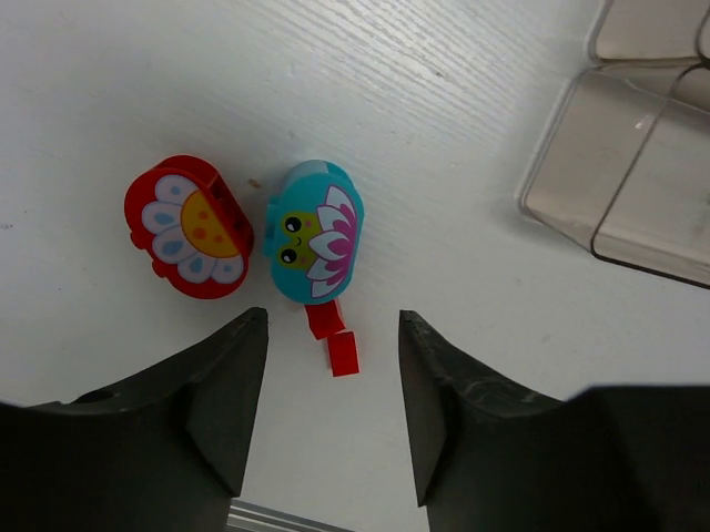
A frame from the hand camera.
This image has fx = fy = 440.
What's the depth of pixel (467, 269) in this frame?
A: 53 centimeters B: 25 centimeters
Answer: B
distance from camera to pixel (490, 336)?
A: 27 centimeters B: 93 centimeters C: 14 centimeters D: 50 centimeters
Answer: A
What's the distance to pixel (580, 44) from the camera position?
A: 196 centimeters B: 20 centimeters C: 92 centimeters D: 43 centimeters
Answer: B
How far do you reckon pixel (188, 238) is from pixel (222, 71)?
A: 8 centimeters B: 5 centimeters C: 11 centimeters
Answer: A
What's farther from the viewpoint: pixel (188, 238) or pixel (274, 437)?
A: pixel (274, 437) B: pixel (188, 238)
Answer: A
